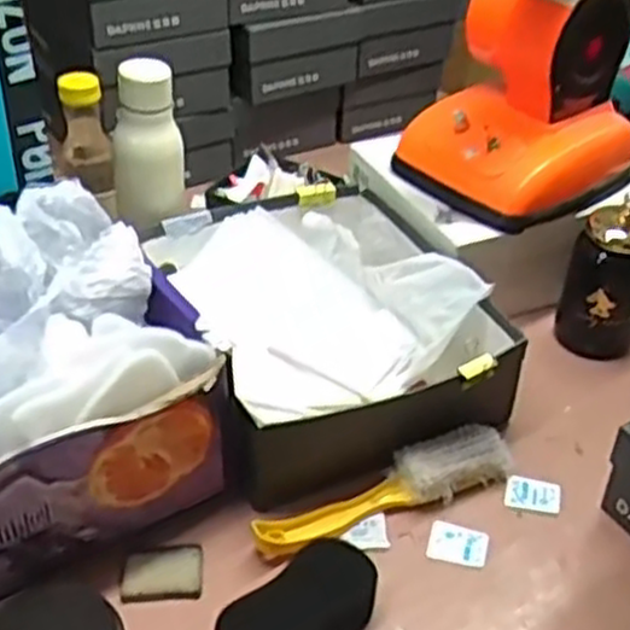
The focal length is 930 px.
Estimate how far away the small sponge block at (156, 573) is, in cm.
70.0
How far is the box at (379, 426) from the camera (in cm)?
87.0
